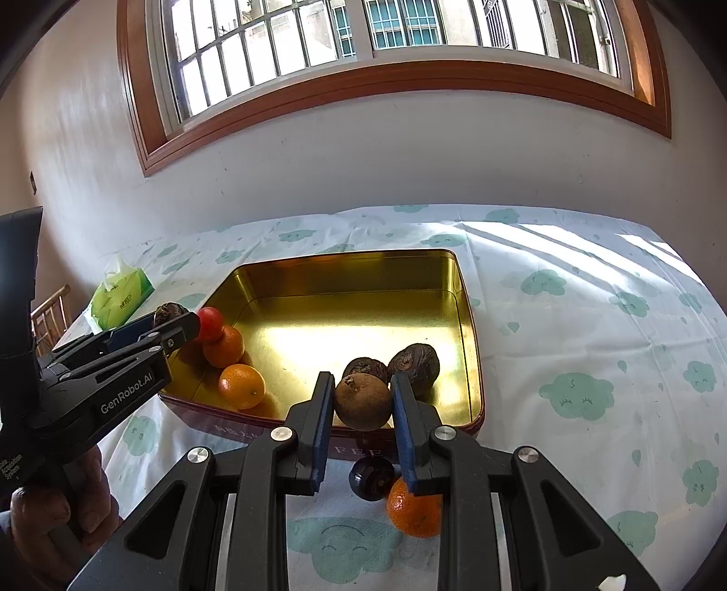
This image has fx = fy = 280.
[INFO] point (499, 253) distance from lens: 32 cm.
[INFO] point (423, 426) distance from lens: 8 cm.
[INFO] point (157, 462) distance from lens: 16 cm.
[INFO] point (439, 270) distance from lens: 26 cm.
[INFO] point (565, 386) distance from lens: 17 cm.
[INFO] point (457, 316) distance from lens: 25 cm.
